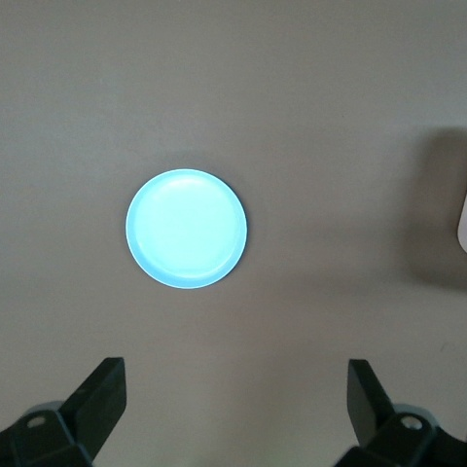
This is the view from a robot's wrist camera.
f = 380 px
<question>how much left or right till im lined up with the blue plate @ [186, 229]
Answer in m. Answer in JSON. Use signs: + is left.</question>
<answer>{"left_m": 0.106}</answer>
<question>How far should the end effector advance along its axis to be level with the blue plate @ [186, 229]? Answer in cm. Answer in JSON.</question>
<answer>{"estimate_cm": 43.5}</answer>
